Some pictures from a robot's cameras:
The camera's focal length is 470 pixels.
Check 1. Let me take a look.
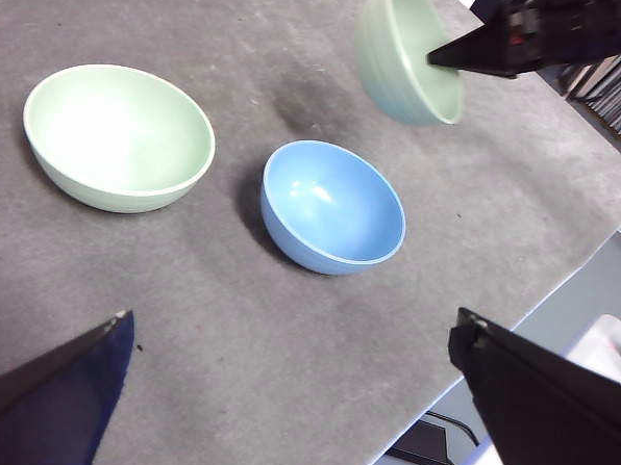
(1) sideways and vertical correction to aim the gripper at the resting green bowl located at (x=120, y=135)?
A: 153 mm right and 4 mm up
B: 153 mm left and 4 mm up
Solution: B: 153 mm left and 4 mm up
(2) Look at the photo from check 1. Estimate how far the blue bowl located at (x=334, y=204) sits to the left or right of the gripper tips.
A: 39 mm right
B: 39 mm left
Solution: A: 39 mm right
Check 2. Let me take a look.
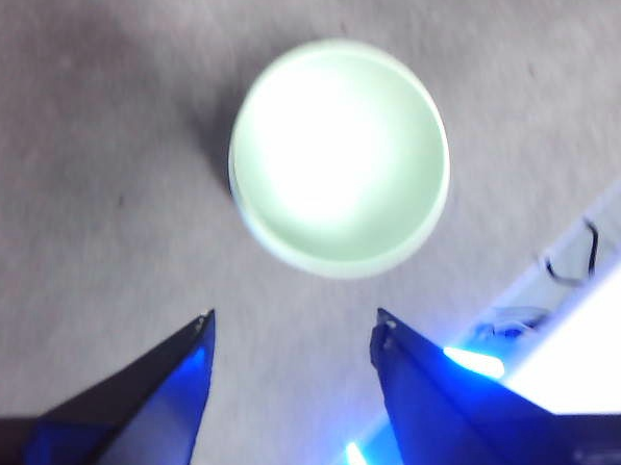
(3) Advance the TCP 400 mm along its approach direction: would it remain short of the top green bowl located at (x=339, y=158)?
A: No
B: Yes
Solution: A: No
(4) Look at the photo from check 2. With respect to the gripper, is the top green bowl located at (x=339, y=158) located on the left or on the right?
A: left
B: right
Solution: B: right
